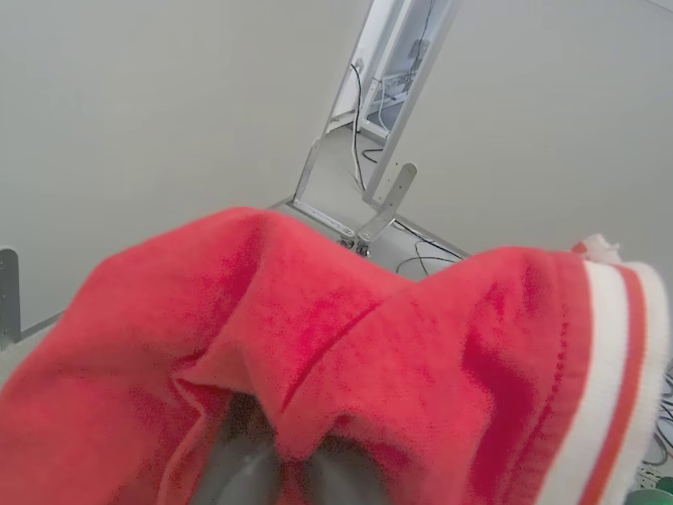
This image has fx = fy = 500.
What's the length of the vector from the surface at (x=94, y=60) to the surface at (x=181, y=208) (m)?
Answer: roughly 0.324 meters
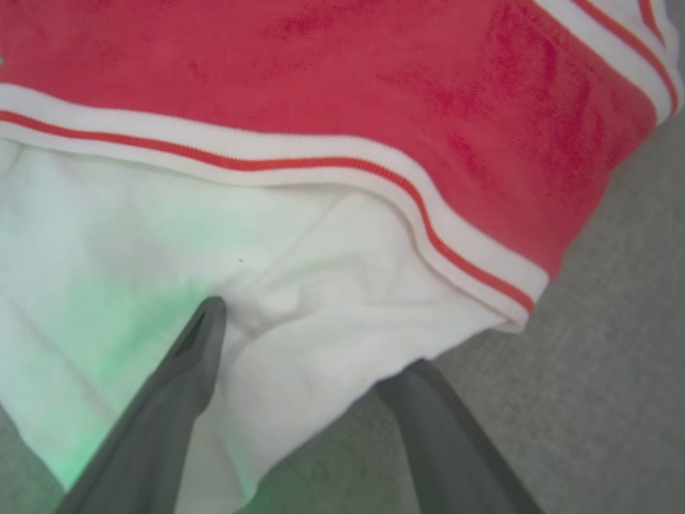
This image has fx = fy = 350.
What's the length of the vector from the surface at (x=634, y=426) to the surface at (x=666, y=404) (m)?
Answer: roughly 0.011 meters
